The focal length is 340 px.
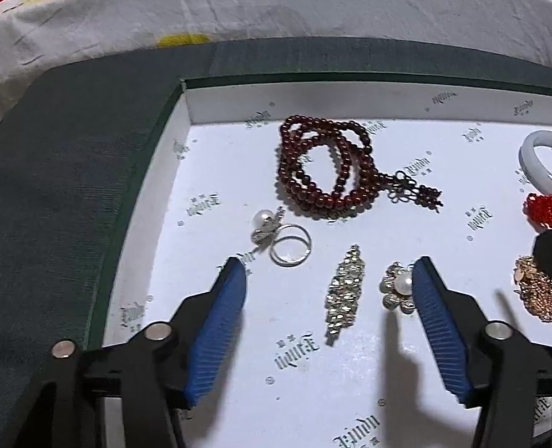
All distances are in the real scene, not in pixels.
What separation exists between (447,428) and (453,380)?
0.058 metres

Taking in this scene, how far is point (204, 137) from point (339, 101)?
0.090 meters

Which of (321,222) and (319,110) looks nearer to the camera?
(321,222)

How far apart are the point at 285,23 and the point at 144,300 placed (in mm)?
337

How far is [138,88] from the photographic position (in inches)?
10.94

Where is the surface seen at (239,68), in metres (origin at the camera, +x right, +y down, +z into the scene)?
(-0.039, -0.146, 0.301)

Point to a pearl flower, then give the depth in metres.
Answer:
[399, 285], 0.142 metres

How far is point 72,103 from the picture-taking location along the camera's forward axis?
27.7 centimetres

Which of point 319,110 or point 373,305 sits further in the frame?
point 319,110

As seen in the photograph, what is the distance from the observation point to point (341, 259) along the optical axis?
156 millimetres

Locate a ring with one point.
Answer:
(291, 250)

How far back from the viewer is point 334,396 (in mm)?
120

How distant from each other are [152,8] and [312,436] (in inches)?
17.97

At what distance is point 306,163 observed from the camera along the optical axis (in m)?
0.193

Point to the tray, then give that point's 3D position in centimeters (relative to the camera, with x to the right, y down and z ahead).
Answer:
[147, 210], at (-6.4, -0.5, 16.0)

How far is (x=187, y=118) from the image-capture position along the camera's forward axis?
0.702 ft

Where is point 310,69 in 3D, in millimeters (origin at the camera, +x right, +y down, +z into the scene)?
(29, -140, 287)

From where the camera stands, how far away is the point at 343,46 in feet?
1.033

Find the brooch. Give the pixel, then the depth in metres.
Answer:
(345,300), 0.143 metres

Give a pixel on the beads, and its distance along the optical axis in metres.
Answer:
(330, 171), 0.189 metres

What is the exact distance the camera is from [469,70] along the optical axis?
0.929 feet
